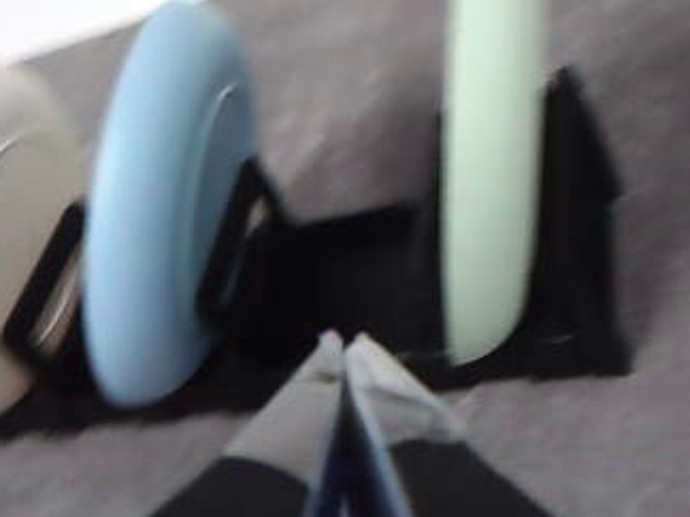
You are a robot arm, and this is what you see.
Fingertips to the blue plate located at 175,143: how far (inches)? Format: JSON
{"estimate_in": 10.4}
